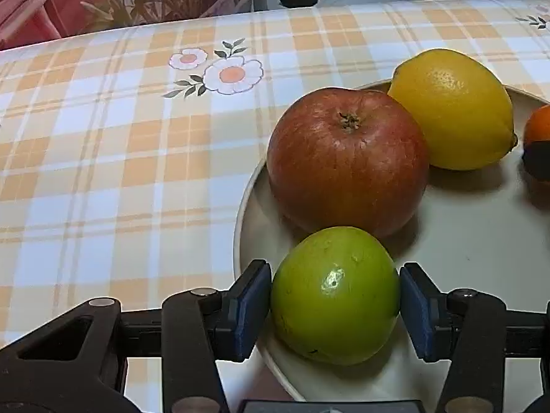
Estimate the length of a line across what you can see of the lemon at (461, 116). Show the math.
True size ≈ 6.2 cm
Opposite edges: (422, 51), (491, 165)
Size in pixels = √((491 − 422)² + (165 − 51)²) = 133 px
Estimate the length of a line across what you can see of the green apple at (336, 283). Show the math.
True size ≈ 4.5 cm
Opposite edges: (327, 364), (343, 226)
Size in pixels = √((343 − 327)² + (364 − 226)²) = 139 px
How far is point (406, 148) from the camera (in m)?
0.175
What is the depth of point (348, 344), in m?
0.134
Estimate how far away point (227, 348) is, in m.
0.101
